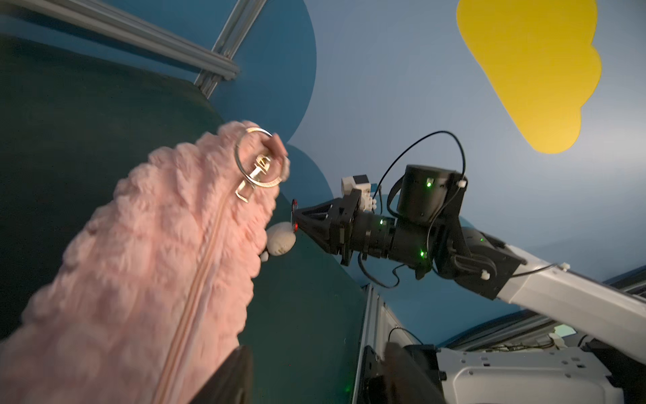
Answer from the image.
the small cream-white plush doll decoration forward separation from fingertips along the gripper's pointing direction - 234 mm
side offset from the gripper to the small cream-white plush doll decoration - 57 mm to the left
